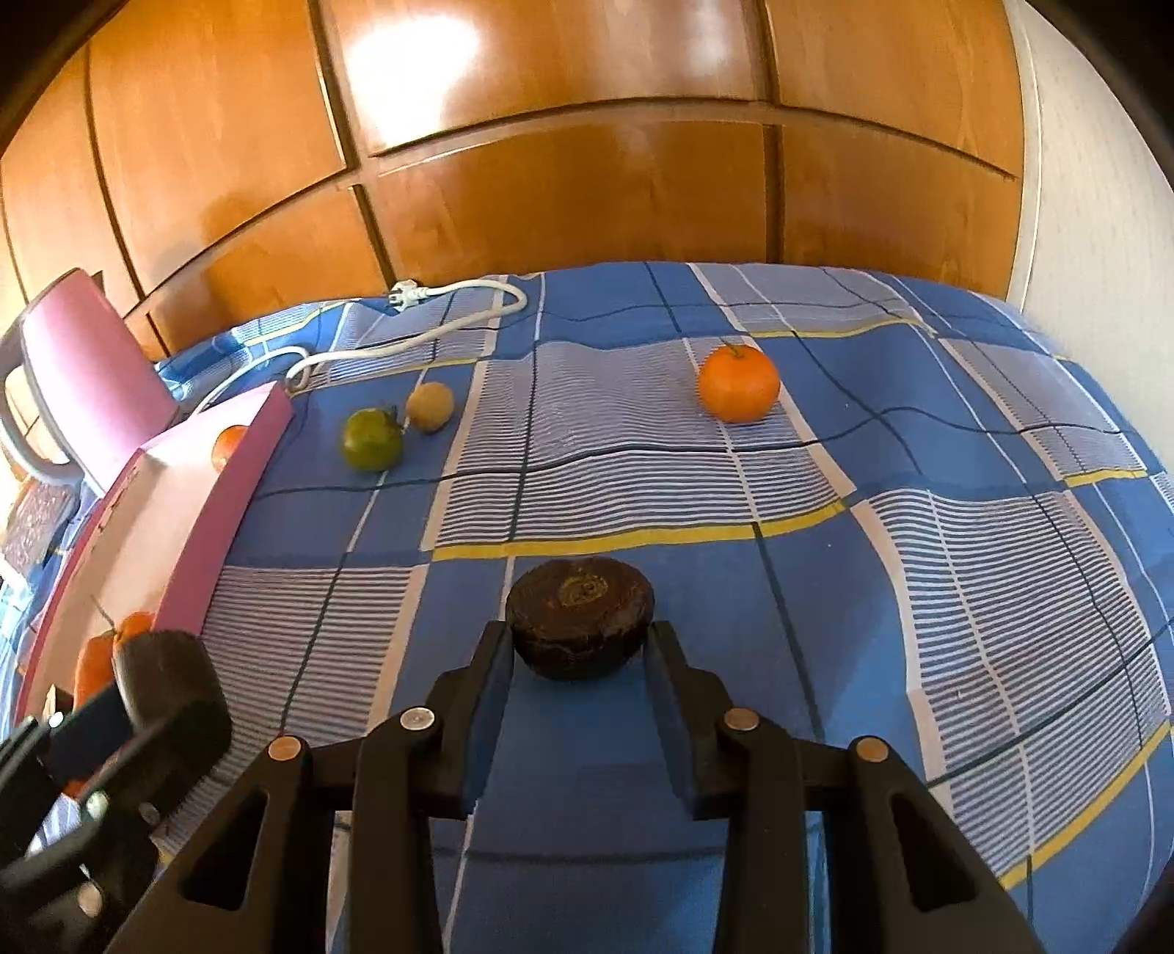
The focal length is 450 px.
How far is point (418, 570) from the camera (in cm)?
17.0
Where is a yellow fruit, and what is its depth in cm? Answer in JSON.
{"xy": [430, 405], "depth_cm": 23.0}
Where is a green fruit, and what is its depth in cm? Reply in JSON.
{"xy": [373, 439], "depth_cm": 20.1}
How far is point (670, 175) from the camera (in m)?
0.323
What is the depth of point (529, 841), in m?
0.094
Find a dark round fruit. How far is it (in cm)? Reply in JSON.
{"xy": [577, 617], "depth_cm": 11.4}
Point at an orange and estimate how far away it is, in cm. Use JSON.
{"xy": [739, 379], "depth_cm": 18.5}
